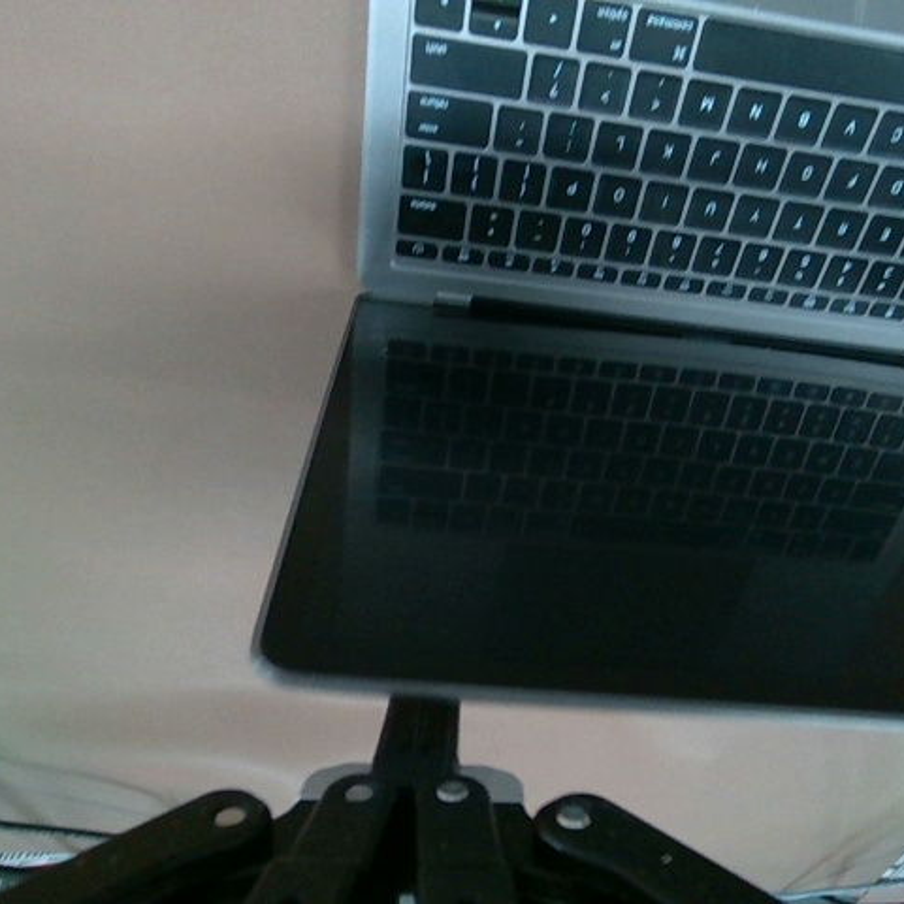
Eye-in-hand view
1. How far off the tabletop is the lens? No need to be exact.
about 12 in
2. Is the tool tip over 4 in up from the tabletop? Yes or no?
yes
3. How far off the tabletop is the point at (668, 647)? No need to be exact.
about 8 in
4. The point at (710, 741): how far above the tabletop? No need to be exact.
about 0 in
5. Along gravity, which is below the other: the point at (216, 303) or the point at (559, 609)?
the point at (216, 303)
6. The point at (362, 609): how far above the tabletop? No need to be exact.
about 7 in
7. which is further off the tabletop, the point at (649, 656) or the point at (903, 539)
the point at (649, 656)
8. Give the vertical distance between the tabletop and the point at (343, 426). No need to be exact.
about 4 in
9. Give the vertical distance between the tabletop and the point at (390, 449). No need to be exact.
about 5 in
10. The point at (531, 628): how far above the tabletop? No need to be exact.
about 7 in
